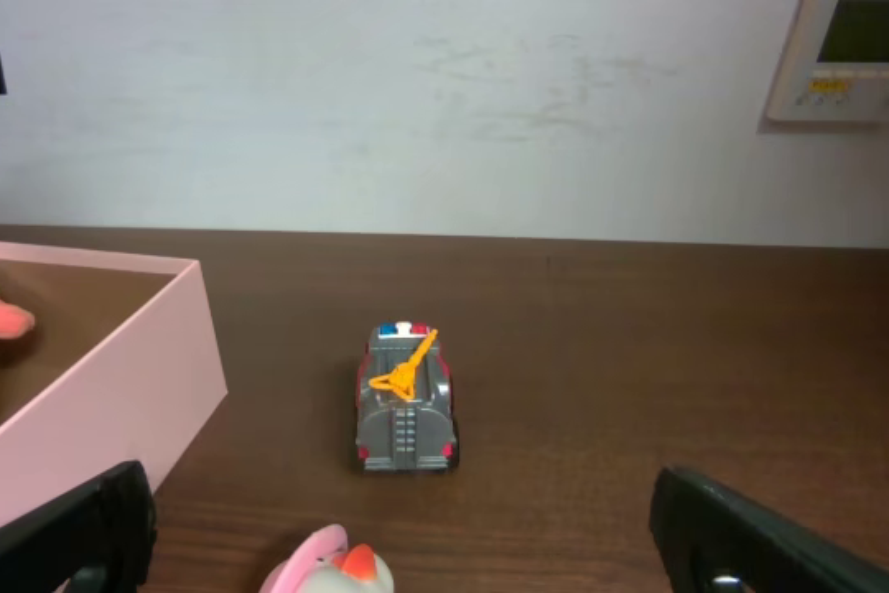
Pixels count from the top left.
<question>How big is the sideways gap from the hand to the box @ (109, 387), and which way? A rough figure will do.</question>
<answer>14 cm to the left</answer>
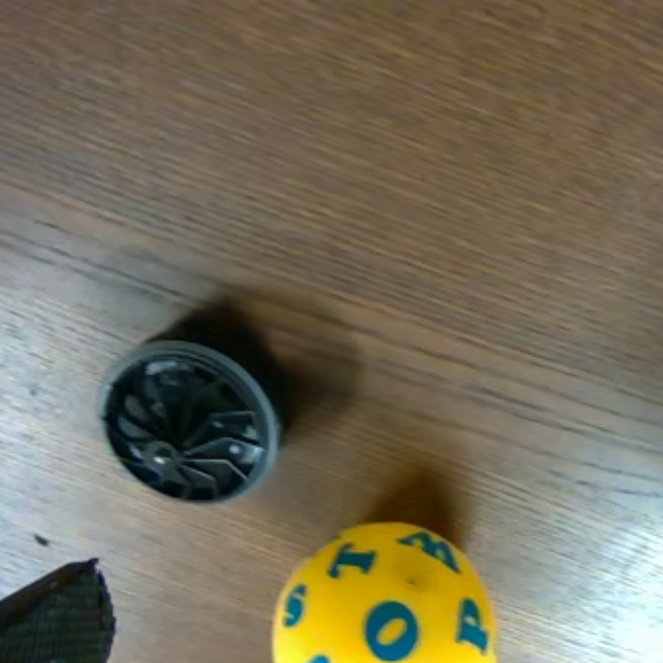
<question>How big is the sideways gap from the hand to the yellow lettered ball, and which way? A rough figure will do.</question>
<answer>1 cm to the left</answer>
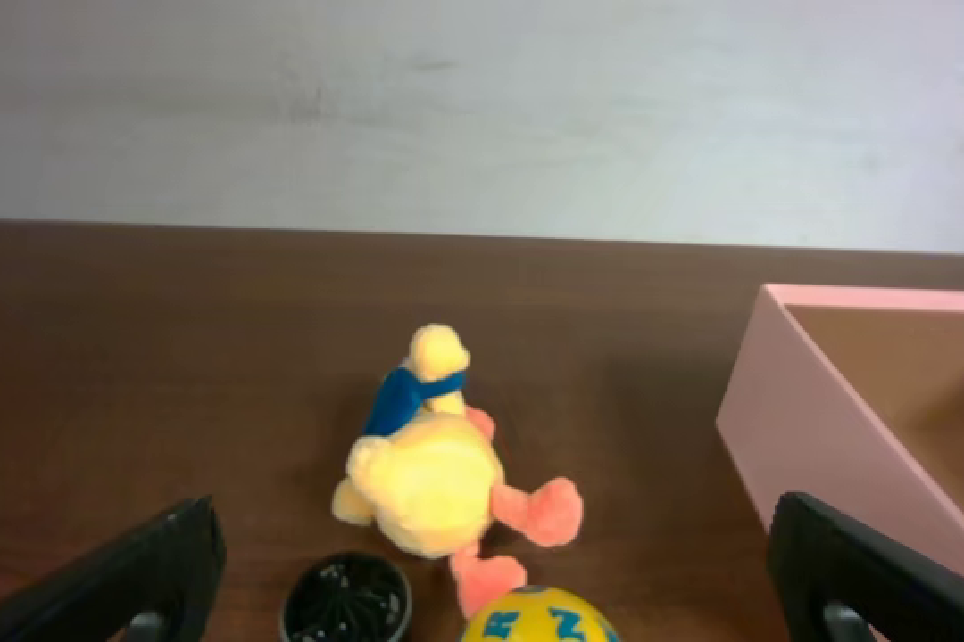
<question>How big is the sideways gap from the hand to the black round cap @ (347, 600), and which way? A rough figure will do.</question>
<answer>6 cm to the left</answer>
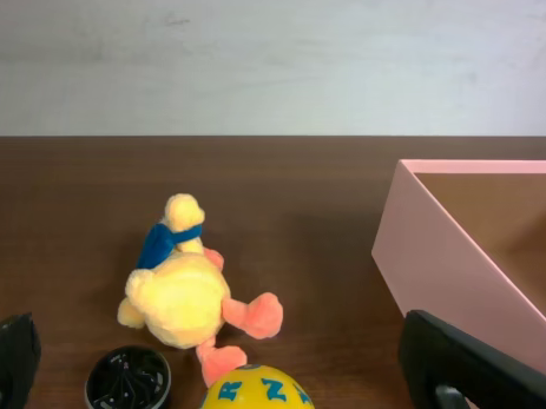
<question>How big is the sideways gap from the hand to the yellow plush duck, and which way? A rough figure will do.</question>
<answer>3 cm to the left</answer>
